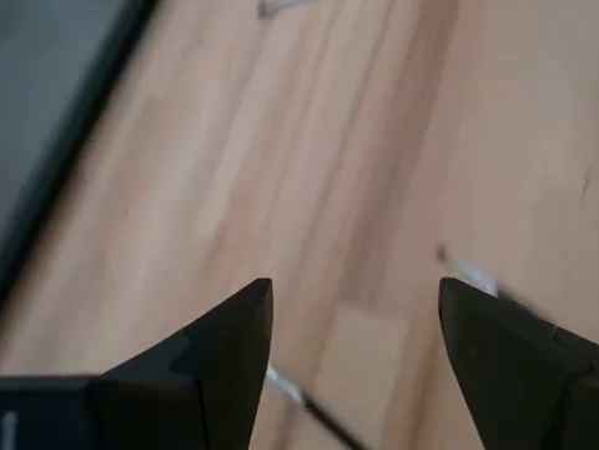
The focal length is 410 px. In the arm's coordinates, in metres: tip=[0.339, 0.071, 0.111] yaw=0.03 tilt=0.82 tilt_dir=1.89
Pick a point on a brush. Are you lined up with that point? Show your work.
Brush: pixel (300, 399)
Going straight down, the gripper lands at: (407, 354)
Offset right in the picture ≈ -0.061 m
Offset up in the picture ≈ -0.022 m
Picture right, in the arm's axes = (cos(yaw), sin(yaw)) = (cos(0.03), sin(0.03)) = (1.000, 0.030)
Picture up, in the arm's axes = (-sin(yaw), cos(yaw)) = (-0.030, 1.000)
Move = offset right · picture right + offset up · picture up = -0.061 · (1.000, 0.030) + (-0.022) · (-0.030, 1.000) = (-0.060, -0.024) m
New position = tip + move = (0.339, 0.071) + (-0.060, -0.024) = (0.279, 0.047) m
Length of the move = √((-0.060)² + (-0.024)²) = 0.065 m
Lined up (within 0.02 m)? 0.065 ≥ 0.02, so no
